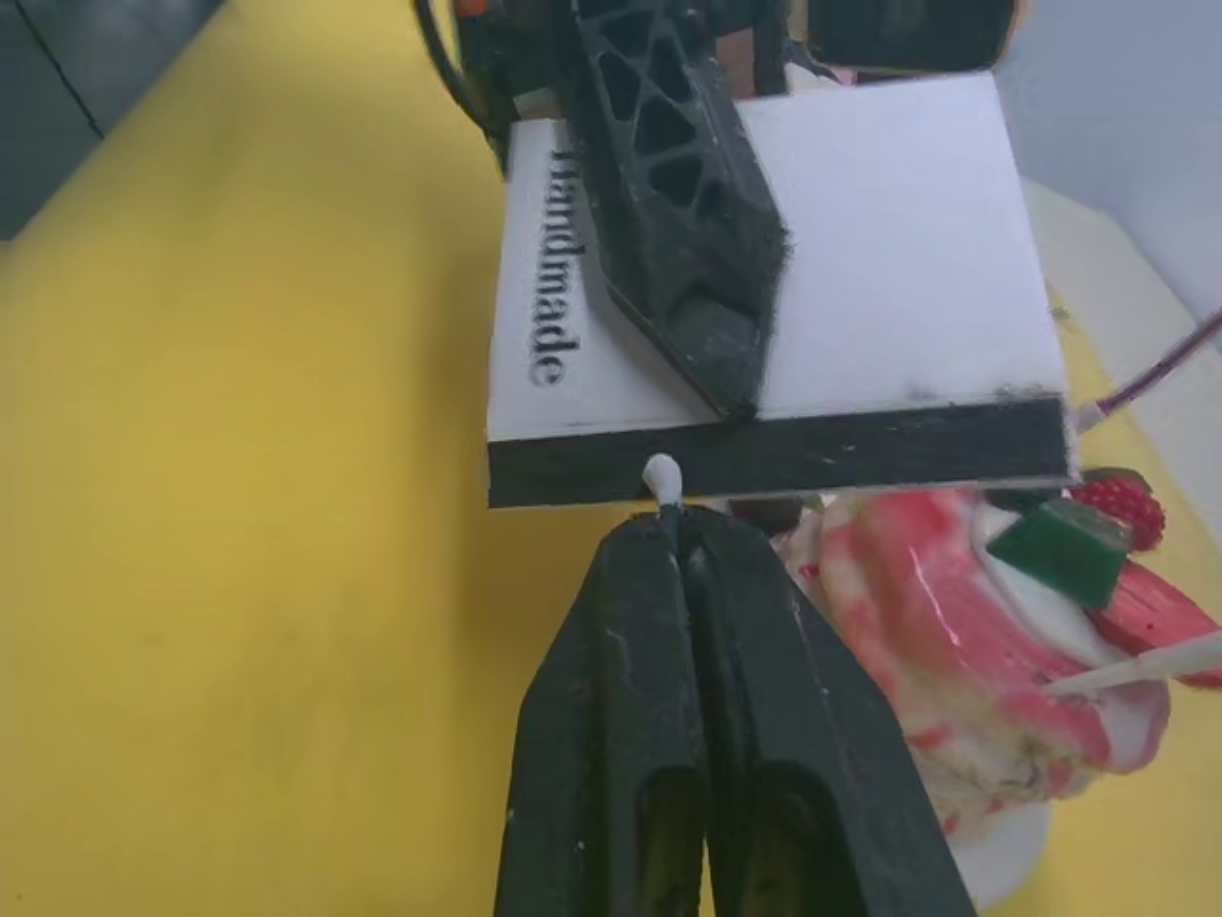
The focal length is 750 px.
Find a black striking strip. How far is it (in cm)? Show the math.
Location: (1012, 440)
Edge pixels: (491, 467), (1063, 438)
Apparent size = √((1063 - 491)² + (467 - 438)²) = 573 px
True size ≈ 7.5 cm
Depth = focal length · true size / apparent size = 750 · 7.5 / 573 = 9.8 cm
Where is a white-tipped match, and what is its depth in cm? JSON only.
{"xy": [663, 478], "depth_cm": 10.0}
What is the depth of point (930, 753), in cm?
15.4
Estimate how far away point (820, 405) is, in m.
0.099
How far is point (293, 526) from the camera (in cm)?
16.5
